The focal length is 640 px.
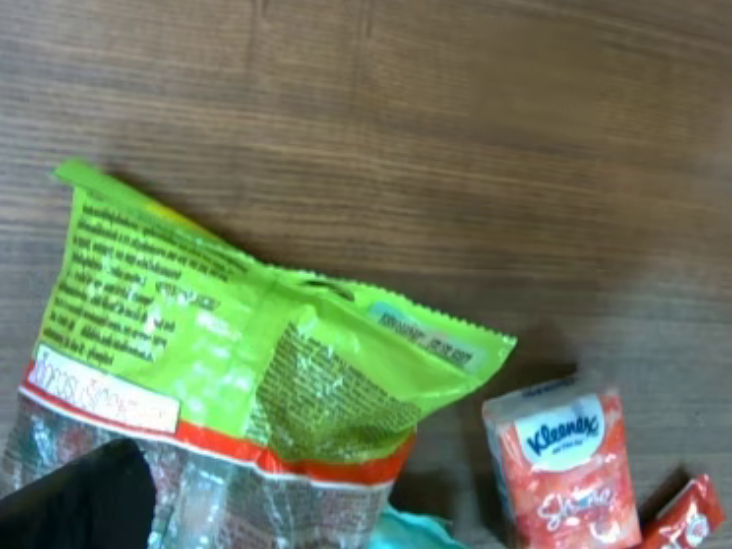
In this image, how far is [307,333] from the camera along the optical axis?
202 millimetres

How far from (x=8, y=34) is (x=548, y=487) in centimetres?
23.6

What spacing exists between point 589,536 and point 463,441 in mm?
62

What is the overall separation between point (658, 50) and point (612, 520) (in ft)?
0.649

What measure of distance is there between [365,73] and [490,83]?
5.0 centimetres

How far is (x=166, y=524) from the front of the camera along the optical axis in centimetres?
20.3

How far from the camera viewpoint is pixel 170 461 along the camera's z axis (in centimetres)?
20.1

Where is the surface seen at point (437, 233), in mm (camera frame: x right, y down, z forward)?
(28, -16, 246)

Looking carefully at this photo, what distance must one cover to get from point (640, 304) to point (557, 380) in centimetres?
5.5

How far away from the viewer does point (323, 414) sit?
0.672 feet

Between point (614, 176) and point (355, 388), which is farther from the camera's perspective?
point (614, 176)

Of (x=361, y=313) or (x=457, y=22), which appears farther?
(x=457, y=22)

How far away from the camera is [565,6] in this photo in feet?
0.798

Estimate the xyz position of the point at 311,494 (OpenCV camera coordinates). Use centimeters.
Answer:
(-1.6, 6.7, 20.3)

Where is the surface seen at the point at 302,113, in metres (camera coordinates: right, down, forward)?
(-0.022, -0.057, 0.229)

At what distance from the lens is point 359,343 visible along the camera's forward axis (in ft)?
0.669

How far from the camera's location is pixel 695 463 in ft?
0.956

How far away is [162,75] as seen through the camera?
0.716ft

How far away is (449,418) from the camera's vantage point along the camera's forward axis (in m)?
0.258

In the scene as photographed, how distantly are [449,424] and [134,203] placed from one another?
5.63 inches

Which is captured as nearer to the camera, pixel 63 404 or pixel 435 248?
pixel 63 404

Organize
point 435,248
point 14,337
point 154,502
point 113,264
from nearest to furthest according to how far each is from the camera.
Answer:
point 154,502
point 113,264
point 14,337
point 435,248

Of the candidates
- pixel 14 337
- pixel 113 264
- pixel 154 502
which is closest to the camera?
pixel 154 502
